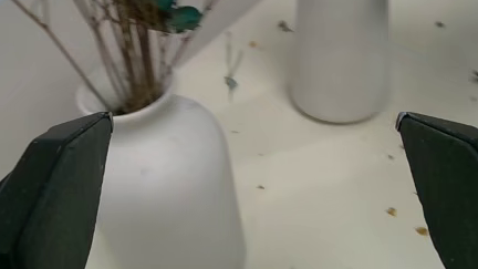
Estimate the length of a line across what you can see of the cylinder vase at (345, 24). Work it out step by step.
Real size: about 6.4 cm
Edges: (296, 22), (388, 26)
Apparent size = sqrt((388 - 296)^2 + (26 - 22)^2) = 92 px
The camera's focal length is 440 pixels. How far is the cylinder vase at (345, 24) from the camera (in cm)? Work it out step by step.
Distance = focal length * real size / apparent size = 440 * 6.4 / 92 = 30.6 cm
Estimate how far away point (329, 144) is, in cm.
32.8
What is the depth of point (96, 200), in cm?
9.0
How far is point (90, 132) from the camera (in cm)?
8.7
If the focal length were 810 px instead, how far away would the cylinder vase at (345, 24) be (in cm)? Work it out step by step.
Distance = focal length * real size / apparent size = 810 * 6.4 / 92 = 56.3 cm
